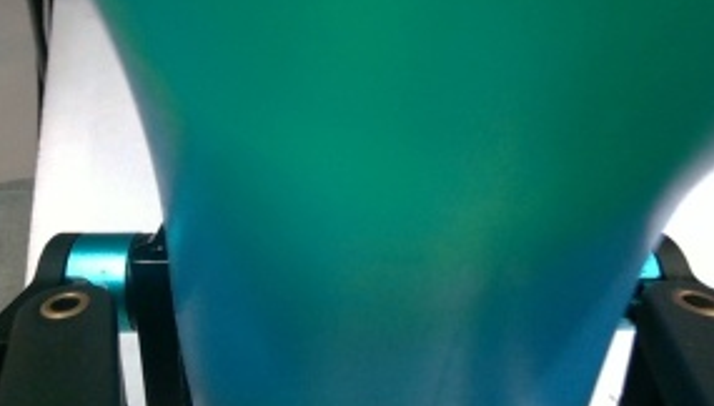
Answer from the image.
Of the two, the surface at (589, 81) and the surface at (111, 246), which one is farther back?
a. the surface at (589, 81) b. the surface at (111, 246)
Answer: b
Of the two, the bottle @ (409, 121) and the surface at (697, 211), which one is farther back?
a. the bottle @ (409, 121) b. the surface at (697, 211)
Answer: b
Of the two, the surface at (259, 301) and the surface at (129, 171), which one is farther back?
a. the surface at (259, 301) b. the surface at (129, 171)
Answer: b
